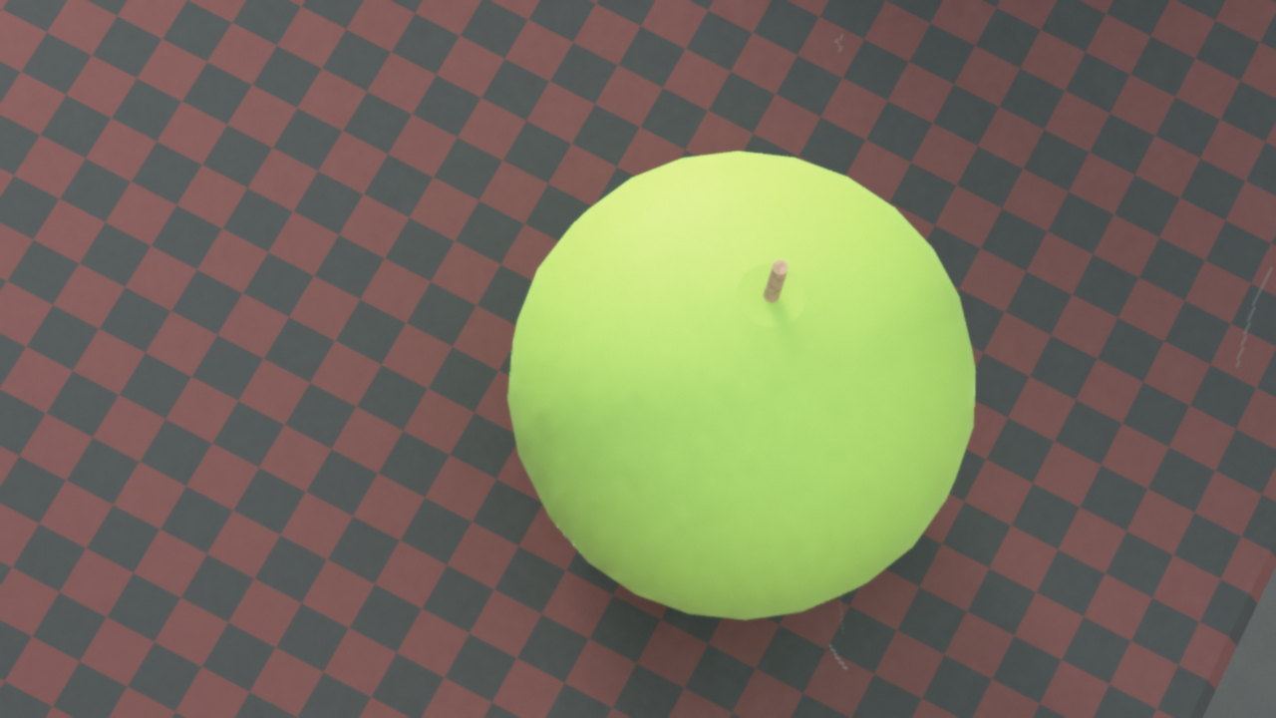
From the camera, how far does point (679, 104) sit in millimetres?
786

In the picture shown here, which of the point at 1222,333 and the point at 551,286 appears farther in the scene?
the point at 1222,333

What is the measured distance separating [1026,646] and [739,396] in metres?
0.086

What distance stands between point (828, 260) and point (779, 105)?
0.293 ft

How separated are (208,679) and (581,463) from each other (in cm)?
7.5

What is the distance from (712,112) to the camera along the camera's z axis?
786mm

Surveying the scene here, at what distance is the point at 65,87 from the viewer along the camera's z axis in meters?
0.775

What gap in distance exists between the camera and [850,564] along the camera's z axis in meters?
0.712

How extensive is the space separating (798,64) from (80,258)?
12.7 centimetres

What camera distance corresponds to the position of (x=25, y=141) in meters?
0.770

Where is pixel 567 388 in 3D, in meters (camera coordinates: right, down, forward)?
(-0.011, 0.004, 0.705)

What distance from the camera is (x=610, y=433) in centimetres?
70.0

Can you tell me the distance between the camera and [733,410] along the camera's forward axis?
0.694 meters

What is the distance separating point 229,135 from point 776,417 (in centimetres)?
12.8

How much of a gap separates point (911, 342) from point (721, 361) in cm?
3.1

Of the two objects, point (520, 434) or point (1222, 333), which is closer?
point (520, 434)

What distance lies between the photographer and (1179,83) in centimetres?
79.8

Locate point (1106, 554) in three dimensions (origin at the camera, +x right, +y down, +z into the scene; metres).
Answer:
(0.076, 0.032, 0.761)

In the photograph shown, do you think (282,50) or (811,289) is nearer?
(811,289)

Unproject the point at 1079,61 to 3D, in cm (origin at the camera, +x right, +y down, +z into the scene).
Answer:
(7.6, -5.1, 79.8)

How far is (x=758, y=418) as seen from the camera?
0.694 m
